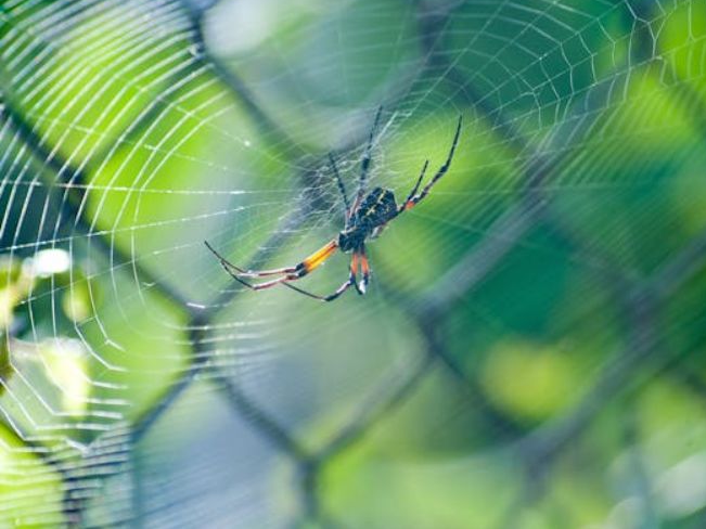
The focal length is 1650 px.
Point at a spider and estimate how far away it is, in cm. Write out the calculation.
Pixel: (353, 232)
Edge pixels: (251, 288), (461, 119)
Span in pixels = √((461 - 251)² + (288 - 119)²) = 270 px
Actual span ≈ 6.0 cm
Distance from the camera = focal length · actual span / span in pixels = 1650 · 6.0 / 270 = 36.7 cm
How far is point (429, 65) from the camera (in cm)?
33.4
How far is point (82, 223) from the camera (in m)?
0.293
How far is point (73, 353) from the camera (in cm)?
29.5
